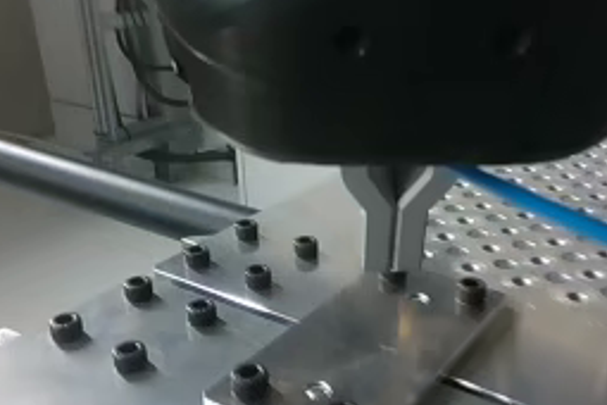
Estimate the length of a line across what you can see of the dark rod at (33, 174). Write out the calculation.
Actual size ≈ 2.5 cm
Edges: (29, 189), (39, 153)
Size in pixels = √((39 - 29)² + (189 - 153)²) = 37 px
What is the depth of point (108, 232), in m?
1.995
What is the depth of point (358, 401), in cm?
19.3
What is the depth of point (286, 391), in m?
0.197
